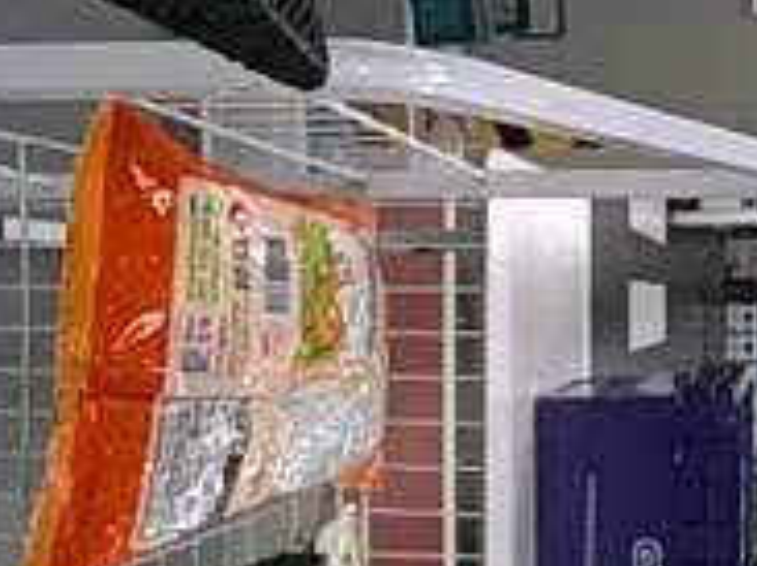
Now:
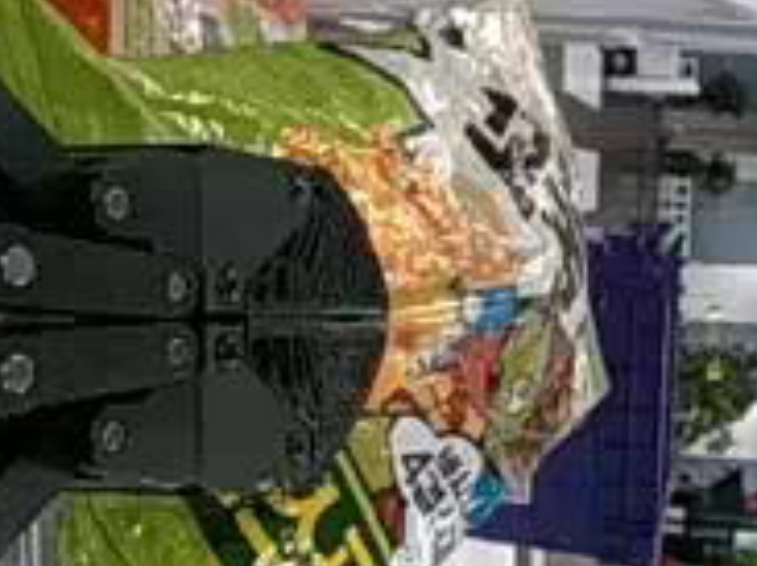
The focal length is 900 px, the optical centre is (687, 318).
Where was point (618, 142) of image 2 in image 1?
[684, 273]
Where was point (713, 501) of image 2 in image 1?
out of view
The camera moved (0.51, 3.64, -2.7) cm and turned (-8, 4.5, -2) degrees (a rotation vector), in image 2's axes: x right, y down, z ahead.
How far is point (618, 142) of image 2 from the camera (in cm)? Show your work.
In image 1: (684, 273)
Lens distortion: small
Without the rotation = (684, 273) rotated by (8, -4.5, 2) degrees = (616, 144)
Shift in x = 616 - 618 = -2 px, too small to triangulate
Depth ≈ 970.2 cm
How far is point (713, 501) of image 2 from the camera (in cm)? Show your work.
In image 1: out of view, so can't triangulate
Depth ≈ 916.4 cm
